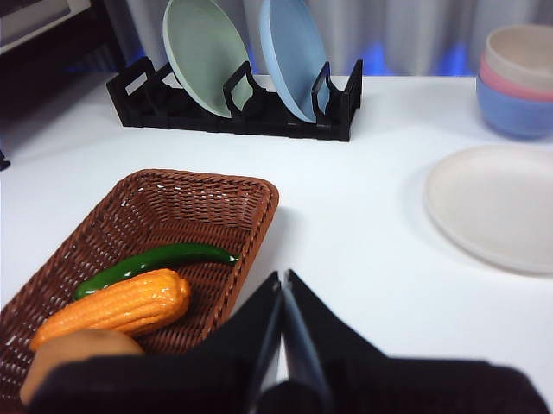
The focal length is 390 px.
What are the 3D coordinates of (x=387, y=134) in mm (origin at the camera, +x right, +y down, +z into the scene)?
(158, -109, 592)

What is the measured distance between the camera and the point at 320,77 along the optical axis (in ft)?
1.919

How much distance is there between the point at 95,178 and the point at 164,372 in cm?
59.2

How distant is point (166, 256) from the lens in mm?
391

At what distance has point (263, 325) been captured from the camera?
91 mm

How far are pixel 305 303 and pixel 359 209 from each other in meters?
0.382

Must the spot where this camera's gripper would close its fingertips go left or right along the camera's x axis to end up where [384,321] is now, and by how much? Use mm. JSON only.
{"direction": "right", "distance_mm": 92}

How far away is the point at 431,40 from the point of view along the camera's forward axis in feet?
2.247

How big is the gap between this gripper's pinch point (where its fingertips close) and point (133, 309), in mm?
248

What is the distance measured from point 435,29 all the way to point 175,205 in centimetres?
53.5

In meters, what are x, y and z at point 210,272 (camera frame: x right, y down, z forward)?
(-0.076, 0.070, 0.406)

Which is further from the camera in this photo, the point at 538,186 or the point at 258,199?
the point at 538,186

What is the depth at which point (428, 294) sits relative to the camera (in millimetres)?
375

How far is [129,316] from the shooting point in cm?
32.7

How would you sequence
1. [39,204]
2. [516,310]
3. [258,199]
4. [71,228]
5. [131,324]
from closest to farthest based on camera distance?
[131,324] < [516,310] < [258,199] < [71,228] < [39,204]

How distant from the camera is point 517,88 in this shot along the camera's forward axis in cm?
47.2

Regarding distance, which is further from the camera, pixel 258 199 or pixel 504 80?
pixel 504 80

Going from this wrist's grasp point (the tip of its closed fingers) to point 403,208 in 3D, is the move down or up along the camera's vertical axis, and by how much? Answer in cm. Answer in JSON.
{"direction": "up", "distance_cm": 2.7}

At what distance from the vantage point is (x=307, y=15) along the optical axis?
62.1 cm

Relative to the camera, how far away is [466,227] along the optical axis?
42.6cm

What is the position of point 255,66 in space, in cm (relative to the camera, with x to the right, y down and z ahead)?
(-5.7, -28.2, 79.1)

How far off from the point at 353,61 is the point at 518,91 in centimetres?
33.8

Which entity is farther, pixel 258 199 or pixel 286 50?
pixel 286 50

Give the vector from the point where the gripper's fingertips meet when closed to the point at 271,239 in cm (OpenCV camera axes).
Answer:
(-1.5, 1.0, 32.9)

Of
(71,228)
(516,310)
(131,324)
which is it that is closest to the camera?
(131,324)

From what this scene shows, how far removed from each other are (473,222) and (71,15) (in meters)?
0.780

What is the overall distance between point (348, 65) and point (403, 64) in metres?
0.101
